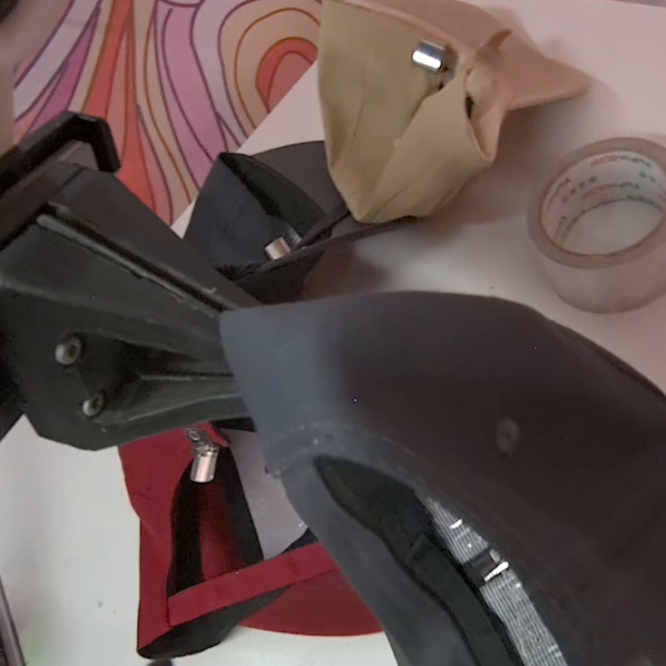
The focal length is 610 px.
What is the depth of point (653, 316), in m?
0.387
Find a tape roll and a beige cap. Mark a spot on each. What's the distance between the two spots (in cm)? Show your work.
Tape roll: pixel (606, 219), depth ≈ 43.4 cm
Beige cap: pixel (443, 147), depth ≈ 40.4 cm
Offset across the image ≈ 12.4 cm
Depth offset = 43.4 - 40.4 = 3.0 cm
Total distance = √(offset across the image² + depth offset²) = √(12.4² + 3.0²) = 12.8 cm
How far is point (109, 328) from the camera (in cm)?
15.9
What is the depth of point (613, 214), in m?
0.432
